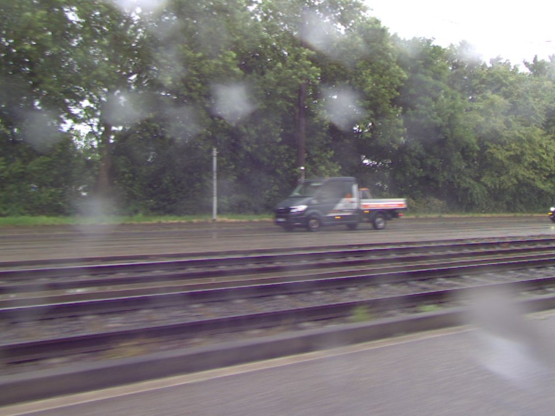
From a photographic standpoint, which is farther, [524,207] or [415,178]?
[524,207]

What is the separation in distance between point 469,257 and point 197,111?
60.0ft

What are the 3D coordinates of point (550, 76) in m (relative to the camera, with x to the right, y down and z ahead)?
(25.58, -11.95, 51.24)

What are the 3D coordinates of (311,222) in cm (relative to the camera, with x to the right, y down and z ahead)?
(138, 56, 2244)

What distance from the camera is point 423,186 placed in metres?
38.7

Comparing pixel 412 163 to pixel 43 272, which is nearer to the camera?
pixel 43 272

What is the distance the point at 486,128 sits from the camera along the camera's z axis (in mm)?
41557

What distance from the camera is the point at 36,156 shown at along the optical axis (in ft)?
82.9

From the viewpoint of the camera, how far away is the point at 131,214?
25.1 m

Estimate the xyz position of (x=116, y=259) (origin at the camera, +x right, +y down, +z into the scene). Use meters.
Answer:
(-3.14, 0.96, 10.29)

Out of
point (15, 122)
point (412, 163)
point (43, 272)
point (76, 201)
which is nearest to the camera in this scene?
point (43, 272)

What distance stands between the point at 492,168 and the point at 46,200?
30.5 m

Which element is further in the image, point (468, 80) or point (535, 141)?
point (468, 80)

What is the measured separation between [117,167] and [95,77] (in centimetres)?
678

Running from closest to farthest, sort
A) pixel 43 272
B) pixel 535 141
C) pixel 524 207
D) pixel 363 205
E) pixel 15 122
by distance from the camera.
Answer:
pixel 43 272 → pixel 363 205 → pixel 15 122 → pixel 535 141 → pixel 524 207

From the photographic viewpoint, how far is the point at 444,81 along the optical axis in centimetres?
4061

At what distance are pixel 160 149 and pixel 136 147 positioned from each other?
4.39 ft

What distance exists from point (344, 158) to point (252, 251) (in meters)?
25.7

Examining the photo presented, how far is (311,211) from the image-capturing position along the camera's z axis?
22.3m

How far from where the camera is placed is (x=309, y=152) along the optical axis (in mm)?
32253

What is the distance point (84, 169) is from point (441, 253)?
20.5 meters

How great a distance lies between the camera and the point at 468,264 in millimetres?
10199

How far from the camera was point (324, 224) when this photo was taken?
2269 centimetres
